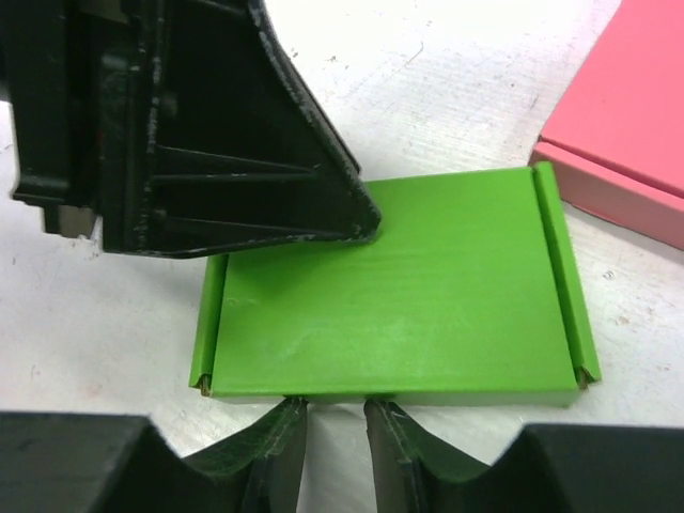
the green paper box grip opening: 7.9 cm
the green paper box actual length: 12.8 cm
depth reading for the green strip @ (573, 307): 12.8 cm
